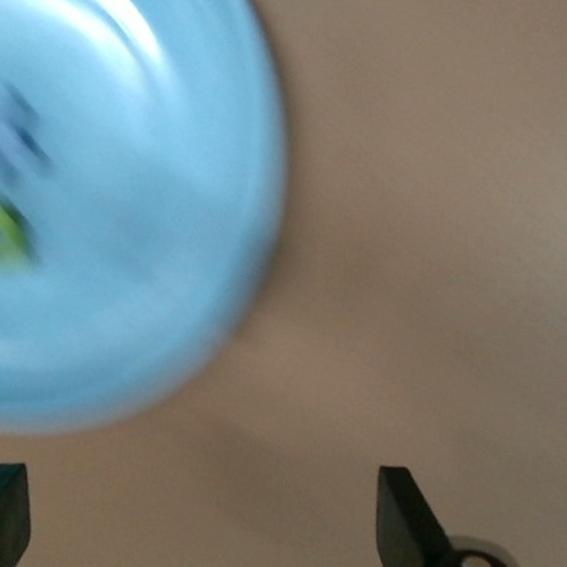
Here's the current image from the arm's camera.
How far to go forward till I'm level with the blue plate at pixel (205,87), in inches? Leave out the unit.
=> 1.5
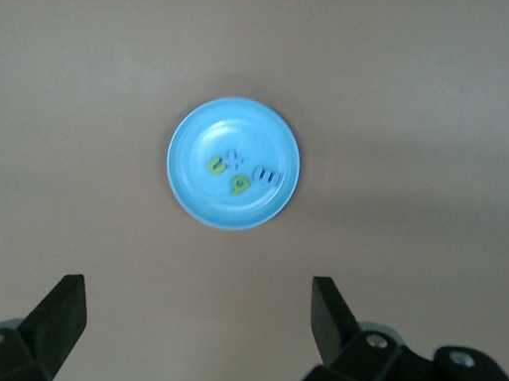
How far to go forward till I'm level with the blue plate at pixel (233,124), in inches? Leave out the unit.
=> 17.1
